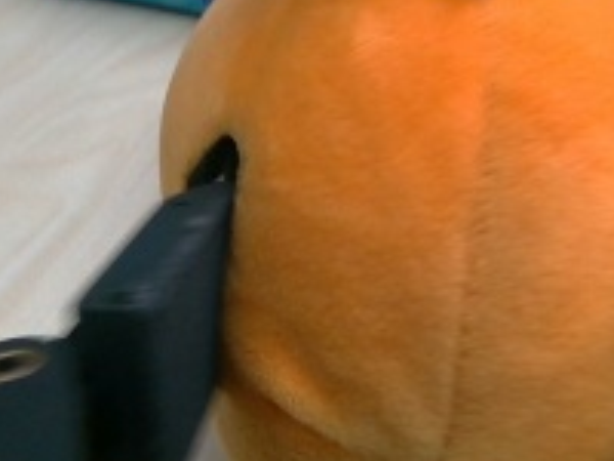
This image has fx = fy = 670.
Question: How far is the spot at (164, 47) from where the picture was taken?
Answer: Roughly 26.6 centimeters.

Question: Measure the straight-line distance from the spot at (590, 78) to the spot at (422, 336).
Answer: Looks like 4.1 centimeters.

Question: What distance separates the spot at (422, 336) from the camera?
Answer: Estimated at 8.6 centimeters.

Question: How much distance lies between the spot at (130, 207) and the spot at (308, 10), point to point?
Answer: Close to 13.4 centimeters.

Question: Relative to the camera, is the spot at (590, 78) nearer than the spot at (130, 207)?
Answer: Yep

